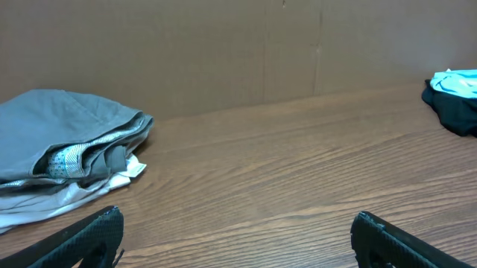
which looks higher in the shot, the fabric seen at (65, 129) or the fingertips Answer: the fabric seen at (65, 129)
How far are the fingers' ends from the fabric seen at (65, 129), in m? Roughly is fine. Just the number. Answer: 0.43
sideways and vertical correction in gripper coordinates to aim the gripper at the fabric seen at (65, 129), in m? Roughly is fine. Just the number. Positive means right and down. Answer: [-0.30, 0.10]
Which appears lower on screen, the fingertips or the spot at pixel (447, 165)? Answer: the fingertips
